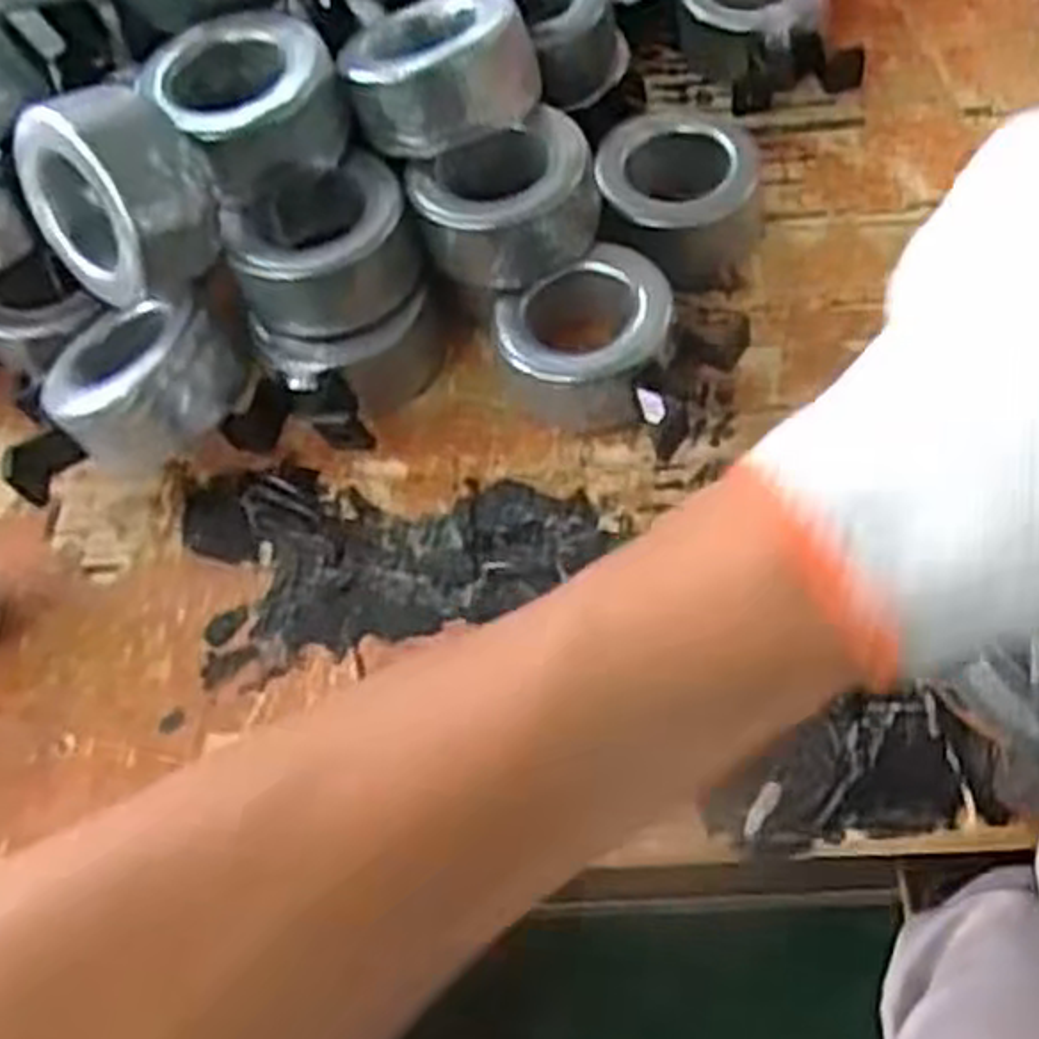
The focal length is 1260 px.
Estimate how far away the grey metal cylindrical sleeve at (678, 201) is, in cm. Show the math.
Endpoints: (681, 110), (681, 291)
Physical span ≈ 7.5 cm
Span in the image = 291 - 110 = 181 px
Depth = focal length × physical span / span in the image = 1260 × 7.5 / 181 = 52.2 cm
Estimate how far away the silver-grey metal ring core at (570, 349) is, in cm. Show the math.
Endpoints: (596, 243), (596, 431)
Physical span ≈ 7.3 cm
Span in the image = 431 - 243 = 188 px
Depth = focal length × physical span / span in the image = 1260 × 7.3 / 188 = 48.9 cm
